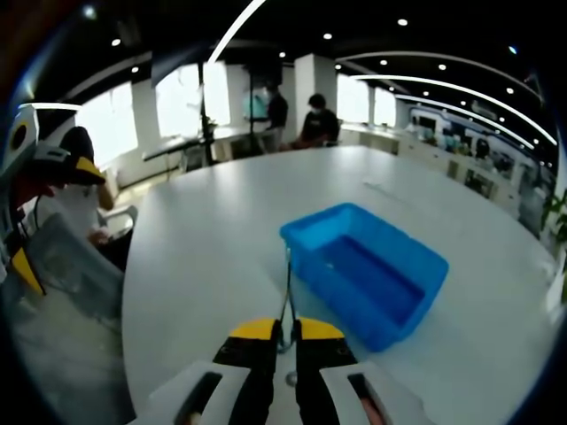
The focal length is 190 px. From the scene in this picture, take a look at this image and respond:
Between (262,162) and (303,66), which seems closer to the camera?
(262,162)

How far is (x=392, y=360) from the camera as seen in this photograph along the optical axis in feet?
0.40

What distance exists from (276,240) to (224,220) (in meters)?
0.12

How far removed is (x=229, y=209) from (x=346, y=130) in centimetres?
314.9

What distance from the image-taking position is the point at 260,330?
0.08 meters

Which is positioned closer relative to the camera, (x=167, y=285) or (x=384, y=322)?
(x=384, y=322)

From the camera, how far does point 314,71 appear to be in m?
2.76

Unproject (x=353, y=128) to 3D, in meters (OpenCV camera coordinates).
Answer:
(1.156, -1.664, 2.785)

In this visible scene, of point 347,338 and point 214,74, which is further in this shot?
point 214,74

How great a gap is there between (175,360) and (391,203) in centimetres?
47.5

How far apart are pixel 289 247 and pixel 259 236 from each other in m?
0.09

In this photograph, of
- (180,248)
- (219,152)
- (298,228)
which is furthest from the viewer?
(219,152)

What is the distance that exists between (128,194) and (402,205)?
4.04m

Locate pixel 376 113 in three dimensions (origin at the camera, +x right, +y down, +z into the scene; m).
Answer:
(2.866, -3.550, 4.701)

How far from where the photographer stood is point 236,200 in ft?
1.31

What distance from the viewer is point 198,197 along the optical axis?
430mm

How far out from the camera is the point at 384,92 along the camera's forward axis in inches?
171.34

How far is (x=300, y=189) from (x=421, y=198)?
33.6 centimetres

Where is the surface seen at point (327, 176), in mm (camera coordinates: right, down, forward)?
(120, -141, 523)

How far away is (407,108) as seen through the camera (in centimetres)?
445.5

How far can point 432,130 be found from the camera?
10.249ft

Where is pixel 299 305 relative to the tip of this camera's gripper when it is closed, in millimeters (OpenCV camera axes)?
(11, 23, 62)

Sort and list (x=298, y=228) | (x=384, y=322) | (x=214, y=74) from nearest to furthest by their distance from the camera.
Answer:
(x=384, y=322)
(x=298, y=228)
(x=214, y=74)

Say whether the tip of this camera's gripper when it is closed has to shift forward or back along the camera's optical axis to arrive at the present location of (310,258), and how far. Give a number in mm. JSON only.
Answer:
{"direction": "forward", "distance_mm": 53}

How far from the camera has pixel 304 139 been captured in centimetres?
212.9

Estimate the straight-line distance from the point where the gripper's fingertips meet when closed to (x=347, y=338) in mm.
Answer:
77

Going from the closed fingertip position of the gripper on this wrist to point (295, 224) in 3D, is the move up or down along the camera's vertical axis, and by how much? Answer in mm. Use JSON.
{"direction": "up", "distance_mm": 63}
